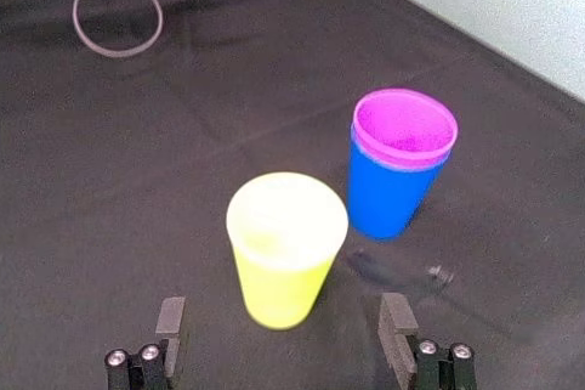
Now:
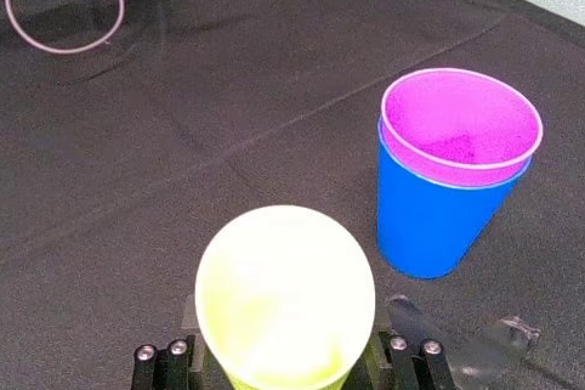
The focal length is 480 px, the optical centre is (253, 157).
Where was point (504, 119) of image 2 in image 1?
[437, 127]
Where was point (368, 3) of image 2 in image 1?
[356, 32]
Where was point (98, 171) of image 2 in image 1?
[139, 149]
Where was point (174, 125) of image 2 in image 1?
[197, 118]
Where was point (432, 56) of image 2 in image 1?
[403, 80]
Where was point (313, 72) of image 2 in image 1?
[308, 85]
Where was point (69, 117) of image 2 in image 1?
[114, 106]
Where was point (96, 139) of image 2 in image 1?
[136, 124]
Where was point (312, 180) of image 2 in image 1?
[302, 166]
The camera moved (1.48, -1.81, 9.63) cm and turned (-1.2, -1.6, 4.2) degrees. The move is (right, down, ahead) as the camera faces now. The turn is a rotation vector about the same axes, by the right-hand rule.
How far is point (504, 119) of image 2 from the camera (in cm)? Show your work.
Same point in image 1: (437, 127)
Lens distortion: small
Corrected for the turn = (437, 127) rotated by (1.2, 1.6, -4.2) degrees = (450, 102)
Shift in x = 450 - 504 = -54 px
Pixels from centre = 450 - 253 = 197 px
Depth = (focal length × move right - pixels from centre × move ahead) / shift = (480 × 1.48 - 197 × 9.63) / (-54) = (710.4 - 1897.11) / (-54) = -1186.71 / (-54) = 22.0 cm
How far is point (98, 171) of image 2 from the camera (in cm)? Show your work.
Same point in image 1: (139, 149)
Lens distortion: small
Corrected for the turn = (139, 149) rotated by (1.2, 1.6, -4.2) degrees = (152, 147)
Shift in x = 152 - 98 = 54 px
Pixels from centre = 152 - 253 = -101 px
Depth = (focal length × move right - pixels from centre × move ahead) / shift = (480 × 1.48 - (-101) × 9.63) / 54 = (710.4 - (-972.63)) / 54 = 1683.03 / 54 = 31.2 cm
